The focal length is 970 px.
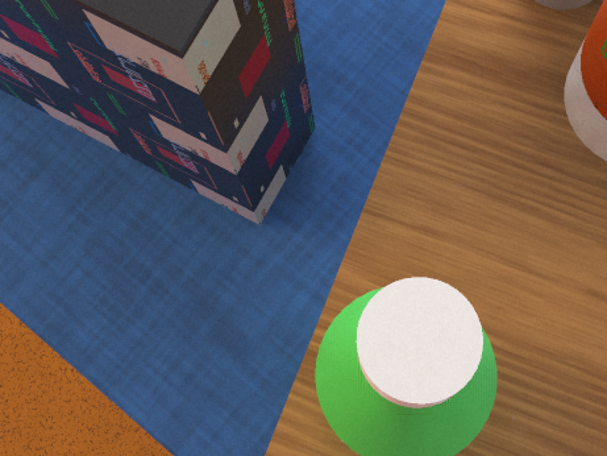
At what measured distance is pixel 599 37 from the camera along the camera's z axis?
1.336ft

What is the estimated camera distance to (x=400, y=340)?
0.230m

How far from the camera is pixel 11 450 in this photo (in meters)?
1.322

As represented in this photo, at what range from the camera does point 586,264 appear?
463 mm

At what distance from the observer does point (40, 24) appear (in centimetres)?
33.1

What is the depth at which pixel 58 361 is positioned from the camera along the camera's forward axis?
1.346 metres

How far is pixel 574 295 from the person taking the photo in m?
0.460

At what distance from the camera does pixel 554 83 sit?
0.485m

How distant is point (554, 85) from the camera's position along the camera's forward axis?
485 mm
